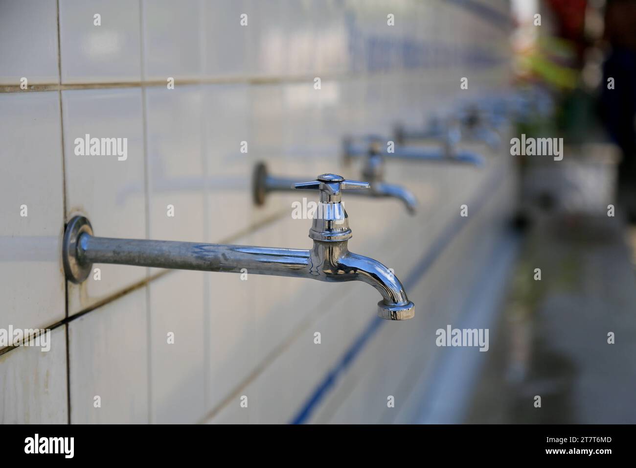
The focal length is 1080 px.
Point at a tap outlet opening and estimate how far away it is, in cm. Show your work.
Location: (396, 311)
Endpoints: (377, 311), (415, 311)
Size in pixels = 415 - 377 = 38 px
Physical size ≈ 2.9 cm
Depth = focal length * physical size / size in pixels = 1080 * 2.9 / 38 = 82.4 cm
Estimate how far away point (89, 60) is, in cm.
92.1
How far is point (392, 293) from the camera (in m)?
0.863
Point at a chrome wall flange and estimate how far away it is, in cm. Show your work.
Location: (71, 249)
Endpoints: (74, 283), (76, 216)
Size in pixels = sqrt((76 - 74)^2 + (283 - 216)^2) = 67 px
Physical size ≈ 5.7 cm
Depth = focal length * physical size / size in pixels = 1080 * 5.7 / 67 = 91.9 cm
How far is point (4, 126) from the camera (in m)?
0.825
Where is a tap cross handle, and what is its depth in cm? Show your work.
Location: (330, 186)
Endpoints: (294, 187), (370, 186)
Size in pixels = sqrt((370 - 294)^2 + (187 - 186)^2) = 76 px
Physical size ≈ 6.3 cm
Depth = focal length * physical size / size in pixels = 1080 * 6.3 / 76 = 89.5 cm
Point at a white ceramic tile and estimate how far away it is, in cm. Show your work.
Location: (105, 180)
Endpoints: (103, 90), (105, 296)
Size in pixels = sqrt((105 - 103)^2 + (296 - 90)^2) = 206 px
Physical size ≈ 18.3 cm
Depth = focal length * physical size / size in pixels = 1080 * 18.3 / 206 = 95.9 cm
